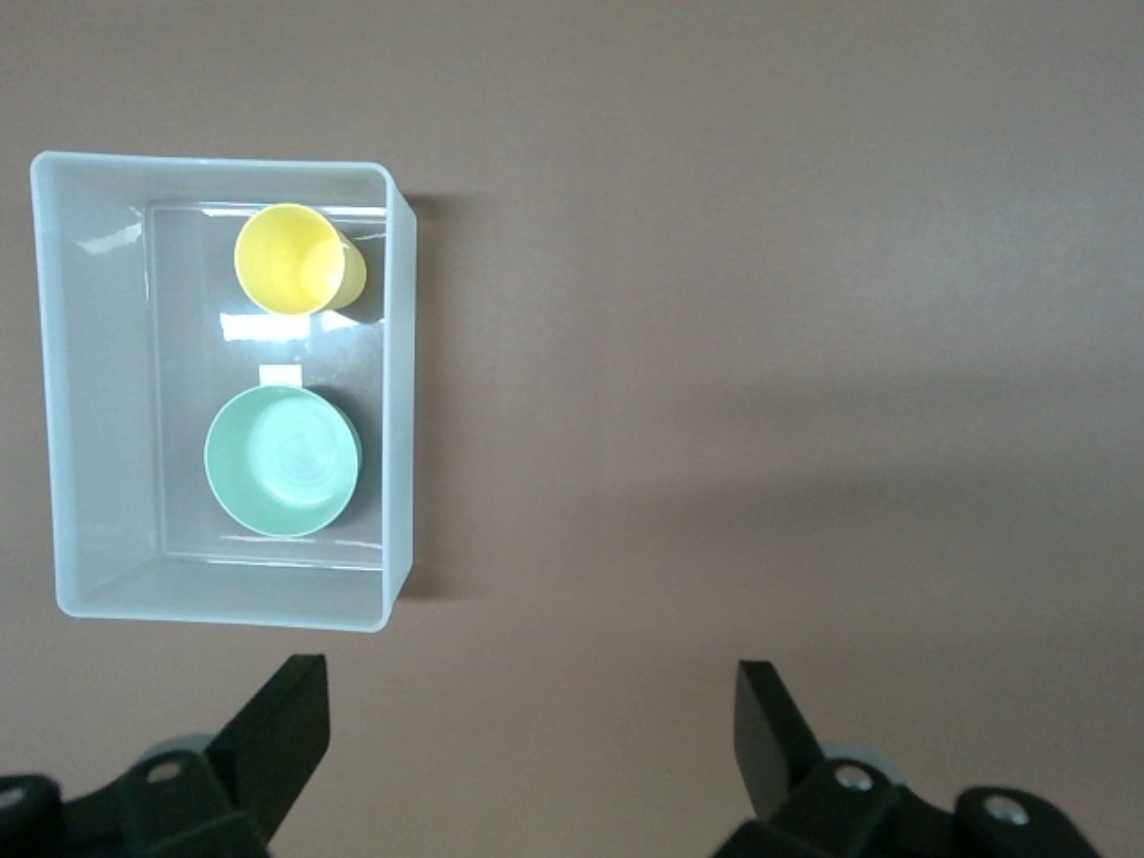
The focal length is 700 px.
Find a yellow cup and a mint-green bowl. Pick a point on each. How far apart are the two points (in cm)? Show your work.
Yellow cup: pixel (295, 267), depth ≈ 53.8 cm
Mint-green bowl: pixel (283, 447), depth ≈ 57.4 cm
Difference across the image ≈ 14.4 cm
Depth difference = 57.4 − 53.8 = 3.6 cm
Total distance = √(difference across the image² + depth difference²) = √(14.4² + 3.6²) = 14.8 cm
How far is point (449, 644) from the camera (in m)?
0.596
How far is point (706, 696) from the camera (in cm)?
59.5
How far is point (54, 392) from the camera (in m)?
0.481
